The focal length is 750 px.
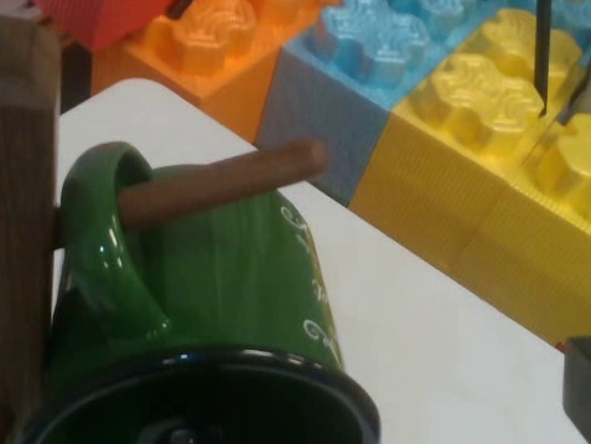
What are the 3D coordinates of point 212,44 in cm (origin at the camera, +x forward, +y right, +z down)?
(77.6, -8.6, -18.3)

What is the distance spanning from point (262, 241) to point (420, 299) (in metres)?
0.364

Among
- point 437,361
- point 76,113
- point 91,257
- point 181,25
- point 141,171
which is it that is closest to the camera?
point 91,257

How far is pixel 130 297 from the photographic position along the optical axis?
157 millimetres

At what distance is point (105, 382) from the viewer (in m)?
0.155

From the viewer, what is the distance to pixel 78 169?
167mm

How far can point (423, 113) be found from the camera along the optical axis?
845 millimetres

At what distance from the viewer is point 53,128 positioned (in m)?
0.139

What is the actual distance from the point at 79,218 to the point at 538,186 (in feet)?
2.384

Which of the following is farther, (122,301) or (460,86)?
(460,86)

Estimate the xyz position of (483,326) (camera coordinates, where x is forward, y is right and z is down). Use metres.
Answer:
(0.539, 0.133, 0.075)

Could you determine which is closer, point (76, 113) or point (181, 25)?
point (76, 113)

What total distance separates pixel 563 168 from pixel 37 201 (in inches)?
28.48

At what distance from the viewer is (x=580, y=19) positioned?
3.370 feet

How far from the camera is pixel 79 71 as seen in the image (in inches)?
32.50

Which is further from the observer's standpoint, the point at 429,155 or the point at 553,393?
the point at 429,155

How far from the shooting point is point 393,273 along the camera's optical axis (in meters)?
0.550

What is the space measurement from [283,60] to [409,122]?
0.164 m

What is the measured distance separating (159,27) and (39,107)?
2.215ft

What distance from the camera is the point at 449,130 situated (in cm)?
83.6

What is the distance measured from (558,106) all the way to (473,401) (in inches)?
21.24

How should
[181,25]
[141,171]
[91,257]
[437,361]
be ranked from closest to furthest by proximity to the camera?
[91,257]
[141,171]
[437,361]
[181,25]

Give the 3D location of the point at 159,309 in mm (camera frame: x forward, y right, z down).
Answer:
(165, -30, 19)
